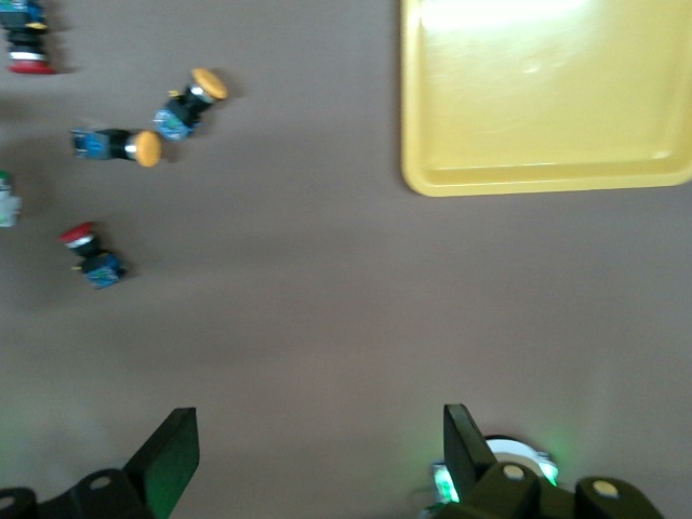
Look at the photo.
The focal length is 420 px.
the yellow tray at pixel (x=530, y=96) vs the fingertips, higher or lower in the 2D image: higher
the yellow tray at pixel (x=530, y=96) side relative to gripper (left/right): right
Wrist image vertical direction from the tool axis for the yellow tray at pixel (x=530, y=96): up
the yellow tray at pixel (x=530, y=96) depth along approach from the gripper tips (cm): 31
